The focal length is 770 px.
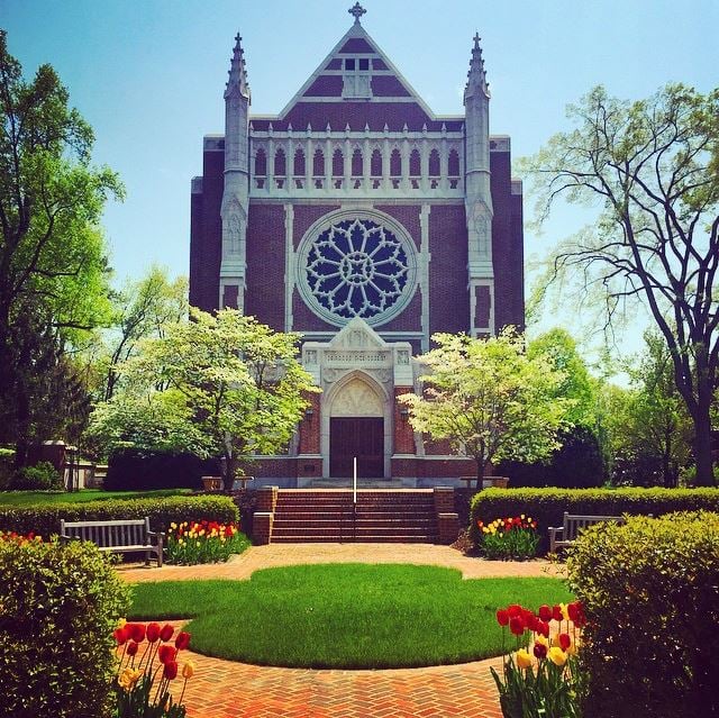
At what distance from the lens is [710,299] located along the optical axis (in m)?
23.9

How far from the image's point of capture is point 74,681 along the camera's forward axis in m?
4.16

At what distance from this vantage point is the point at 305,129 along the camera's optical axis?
32000 mm

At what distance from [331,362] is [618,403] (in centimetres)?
2287

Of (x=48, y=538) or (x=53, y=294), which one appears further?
(x=53, y=294)

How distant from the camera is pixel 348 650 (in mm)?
7168

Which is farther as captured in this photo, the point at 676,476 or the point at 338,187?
the point at 676,476

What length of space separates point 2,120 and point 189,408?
51.6ft

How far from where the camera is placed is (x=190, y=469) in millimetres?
27766

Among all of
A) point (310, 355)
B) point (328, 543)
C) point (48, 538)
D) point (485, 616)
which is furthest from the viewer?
point (310, 355)

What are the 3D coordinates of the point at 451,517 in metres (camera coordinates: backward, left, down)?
(-17.61, -2.09, 3.61)

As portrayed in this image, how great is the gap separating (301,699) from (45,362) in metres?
27.1

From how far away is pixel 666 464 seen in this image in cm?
3644

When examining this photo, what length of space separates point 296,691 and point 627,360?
118 feet

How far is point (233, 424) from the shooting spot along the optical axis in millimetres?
20312

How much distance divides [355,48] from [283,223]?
8680 millimetres

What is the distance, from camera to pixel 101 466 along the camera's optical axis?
4191 cm

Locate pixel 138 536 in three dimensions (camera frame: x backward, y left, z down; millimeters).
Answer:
(-14367, 4104, 3300)

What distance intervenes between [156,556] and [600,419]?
37.6 metres

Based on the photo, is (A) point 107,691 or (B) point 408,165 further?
(B) point 408,165

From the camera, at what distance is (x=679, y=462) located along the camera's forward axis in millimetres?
39969

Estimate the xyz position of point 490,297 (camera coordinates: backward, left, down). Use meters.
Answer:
(-29.42, -4.98, -2.35)

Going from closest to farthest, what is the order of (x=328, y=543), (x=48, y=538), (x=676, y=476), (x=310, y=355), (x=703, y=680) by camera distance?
(x=703, y=680) < (x=48, y=538) < (x=328, y=543) < (x=310, y=355) < (x=676, y=476)
